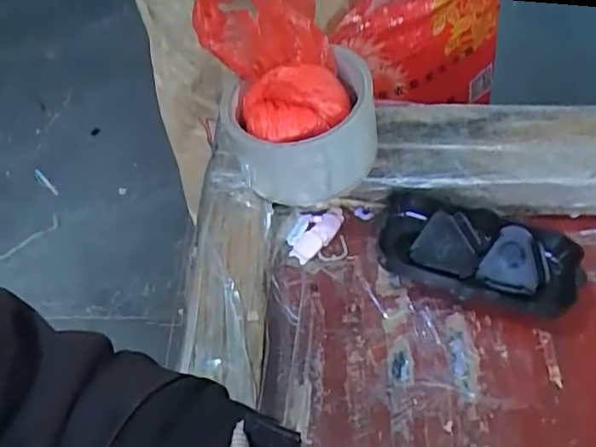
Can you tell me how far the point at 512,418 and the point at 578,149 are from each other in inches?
6.67

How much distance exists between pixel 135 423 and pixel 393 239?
188 millimetres

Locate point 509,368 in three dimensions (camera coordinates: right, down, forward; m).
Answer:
(0.113, 0.077, 0.307)

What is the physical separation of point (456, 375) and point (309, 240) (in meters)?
0.113

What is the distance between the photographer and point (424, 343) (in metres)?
0.312

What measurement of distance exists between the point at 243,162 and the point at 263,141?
0.040 m

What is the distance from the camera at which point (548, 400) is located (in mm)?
294

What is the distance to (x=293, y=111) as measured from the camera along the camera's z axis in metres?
0.329

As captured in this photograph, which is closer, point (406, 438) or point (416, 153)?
point (406, 438)

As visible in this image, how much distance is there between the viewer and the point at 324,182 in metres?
0.334

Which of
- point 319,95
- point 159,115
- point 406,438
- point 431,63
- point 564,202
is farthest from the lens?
point 159,115

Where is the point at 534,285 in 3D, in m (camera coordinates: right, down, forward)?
(0.133, 0.035, 0.324)

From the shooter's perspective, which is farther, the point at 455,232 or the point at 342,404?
the point at 455,232

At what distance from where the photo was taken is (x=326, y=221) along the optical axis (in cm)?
35.8

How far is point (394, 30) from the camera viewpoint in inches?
24.60

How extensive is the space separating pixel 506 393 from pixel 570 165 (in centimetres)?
14.2

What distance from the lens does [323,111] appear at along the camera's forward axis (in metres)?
0.326

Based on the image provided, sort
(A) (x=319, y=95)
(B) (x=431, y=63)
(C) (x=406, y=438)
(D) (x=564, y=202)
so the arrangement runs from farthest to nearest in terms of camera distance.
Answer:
1. (B) (x=431, y=63)
2. (D) (x=564, y=202)
3. (A) (x=319, y=95)
4. (C) (x=406, y=438)

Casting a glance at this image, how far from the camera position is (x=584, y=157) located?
350 millimetres

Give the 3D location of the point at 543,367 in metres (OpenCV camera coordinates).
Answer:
(0.130, 0.076, 0.305)

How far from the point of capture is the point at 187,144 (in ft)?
3.010

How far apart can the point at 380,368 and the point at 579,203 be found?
162mm
